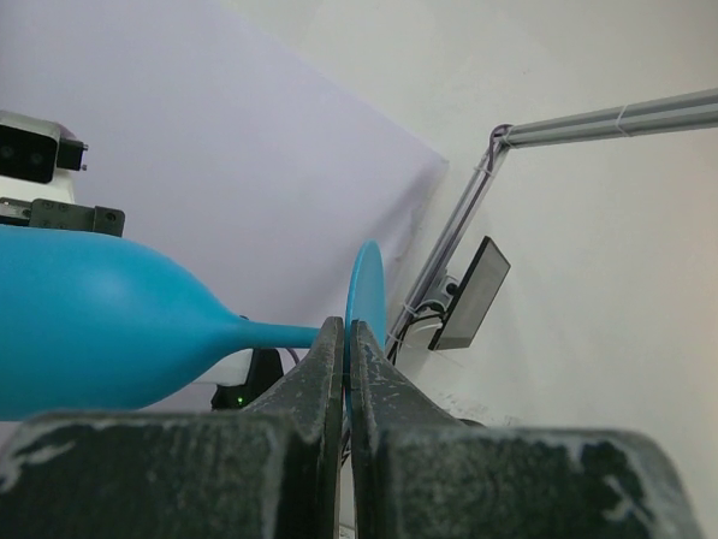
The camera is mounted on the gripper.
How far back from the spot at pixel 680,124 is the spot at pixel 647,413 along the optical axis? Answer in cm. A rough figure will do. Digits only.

85

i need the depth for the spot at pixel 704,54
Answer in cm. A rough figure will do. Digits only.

114

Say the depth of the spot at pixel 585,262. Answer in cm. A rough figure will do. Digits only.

119

